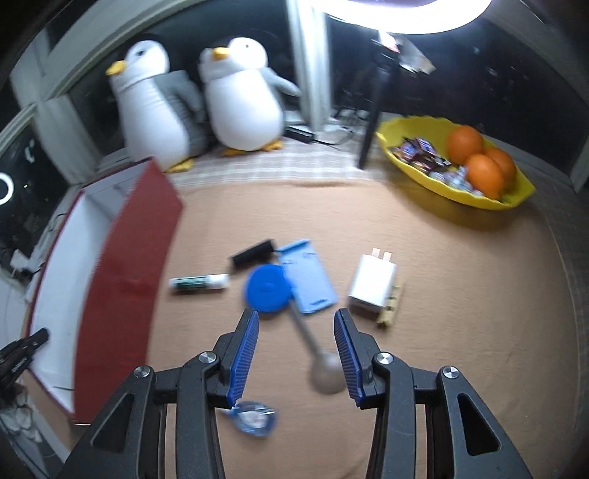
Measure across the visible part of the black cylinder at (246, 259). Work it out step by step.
True size ≈ 5.4 cm
Opposite edges: (231, 266), (276, 247)
Size in the image = √((276 − 231)² + (266 − 247)²) = 49 px
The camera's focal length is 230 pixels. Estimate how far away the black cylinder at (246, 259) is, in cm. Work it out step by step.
Depth = focal length × true size / size in the image = 230 × 5.4 / 49 = 25.3 cm
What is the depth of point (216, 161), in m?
0.37
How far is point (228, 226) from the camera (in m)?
0.28
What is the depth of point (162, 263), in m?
0.26
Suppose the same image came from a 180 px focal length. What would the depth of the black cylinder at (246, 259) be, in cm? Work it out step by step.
Depth = focal length × true size / size in the image = 180 × 5.4 / 49 = 19.8 cm
